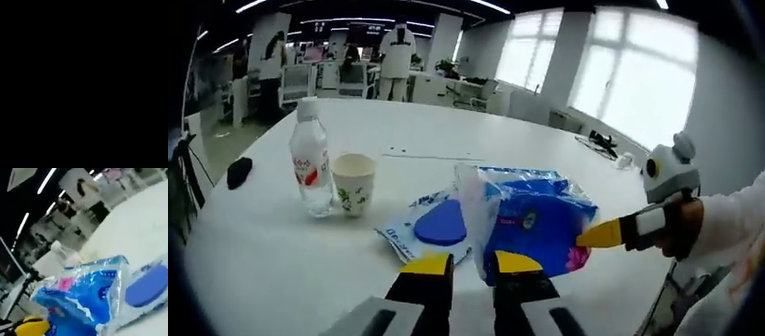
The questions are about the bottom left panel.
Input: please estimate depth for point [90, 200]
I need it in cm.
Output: 315.4 centimeters.
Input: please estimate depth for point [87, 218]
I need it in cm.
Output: 422.7 centimeters.
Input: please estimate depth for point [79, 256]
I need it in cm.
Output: 43.2 centimeters.
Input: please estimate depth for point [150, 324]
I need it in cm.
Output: 21.1 centimeters.
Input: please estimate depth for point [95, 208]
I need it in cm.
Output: 323.0 centimeters.
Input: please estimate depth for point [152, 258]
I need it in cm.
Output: 34.2 centimeters.
